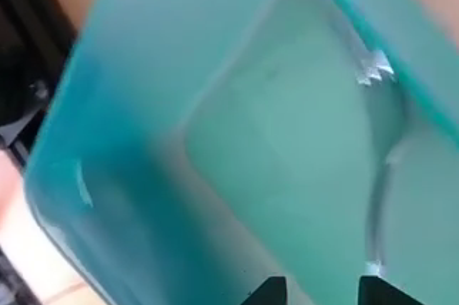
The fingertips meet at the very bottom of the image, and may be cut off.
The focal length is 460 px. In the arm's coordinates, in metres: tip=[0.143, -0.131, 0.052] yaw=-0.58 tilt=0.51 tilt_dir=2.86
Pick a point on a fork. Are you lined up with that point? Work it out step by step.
Fork: at (378, 110)
Spot straight below the gripper: (397, 189)
Gap right in the image ≈ -0.010 m
Gap up in the image ≈ 0.026 m
Image right, in the arm's axes = (cos(yaw), sin(yaw)) = (cos(-0.58), sin(-0.58)) = (0.836, -0.548)
Image up, in the arm's axes = (-sin(yaw), cos(yaw)) = (0.548, 0.836)
Move = gap right × image right + gap up × image up = -0.010 × (0.836, -0.548) + 0.026 × (0.548, 0.836) = (0.006, 0.027) m
Goal = tip + move = (0.143, -0.131) + (0.006, 0.027) = (0.149, -0.104) m
Length of the move = √(0.006² + 0.027²) = 0.028 m
Lined up (within 0.02 m)? 0.028 ≥ 0.02, so no
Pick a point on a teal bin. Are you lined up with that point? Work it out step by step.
Teal bin: at (244, 138)
Spot straight below the gripper: (397, 189)
Gap right in the image ≈ -0.061 m
Gap up in the image ≈ 0.009 m
Image right, in the arm's axes = (cos(yaw), sin(yaw)) = (cos(-0.58), sin(-0.58)) = (0.836, -0.548)
Image up, in the arm's axes = (-sin(yaw), cos(yaw)) = (0.548, 0.836)
Move = gap right × image right + gap up × image up = -0.061 × (0.836, -0.548) + 0.009 × (0.548, 0.836) = (-0.046, 0.041) m
Goal = tip + move = (0.143, -0.131) + (-0.046, 0.041) = (0.097, -0.090) m
Length of the move = √((-0.046)² + 0.041²) = 0.062 m
Lined up (within 0.02 m)? 0.062 ≥ 0.02, so no
